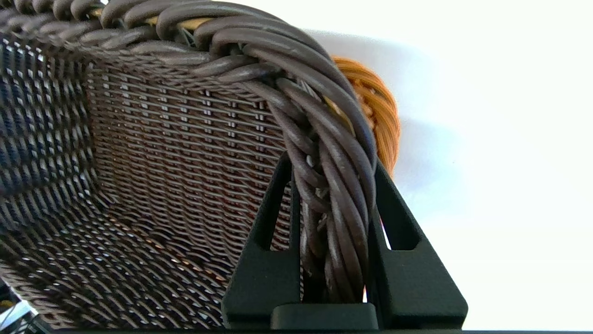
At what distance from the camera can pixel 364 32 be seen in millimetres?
246

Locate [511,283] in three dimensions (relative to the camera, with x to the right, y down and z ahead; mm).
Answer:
(194, 104, 269)

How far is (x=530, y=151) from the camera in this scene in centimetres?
22.4

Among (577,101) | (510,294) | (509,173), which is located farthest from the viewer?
(510,294)

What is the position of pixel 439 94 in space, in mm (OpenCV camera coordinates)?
(114, -60, 238)

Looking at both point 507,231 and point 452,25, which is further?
point 507,231

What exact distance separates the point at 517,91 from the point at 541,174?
6.7 cm

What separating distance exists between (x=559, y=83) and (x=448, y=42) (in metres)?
0.08

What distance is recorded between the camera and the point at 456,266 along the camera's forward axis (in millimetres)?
288

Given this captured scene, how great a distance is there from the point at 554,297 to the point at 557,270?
2.8 centimetres

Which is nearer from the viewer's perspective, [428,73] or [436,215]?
[428,73]

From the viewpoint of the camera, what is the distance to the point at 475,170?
0.810 ft

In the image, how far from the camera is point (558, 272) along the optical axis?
248 millimetres

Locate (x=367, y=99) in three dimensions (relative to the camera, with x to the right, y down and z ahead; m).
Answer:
(0.032, -0.031, 0.135)

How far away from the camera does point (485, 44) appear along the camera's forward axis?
21.2 centimetres

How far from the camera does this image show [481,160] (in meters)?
0.24

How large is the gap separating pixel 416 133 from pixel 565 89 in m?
0.10

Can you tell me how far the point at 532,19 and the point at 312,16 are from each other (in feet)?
0.52

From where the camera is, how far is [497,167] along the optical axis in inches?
9.38

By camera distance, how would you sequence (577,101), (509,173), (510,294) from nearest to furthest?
(577,101)
(509,173)
(510,294)

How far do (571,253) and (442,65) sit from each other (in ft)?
0.60

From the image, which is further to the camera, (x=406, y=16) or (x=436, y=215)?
(x=436, y=215)

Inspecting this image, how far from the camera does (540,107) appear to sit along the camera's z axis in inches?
8.31
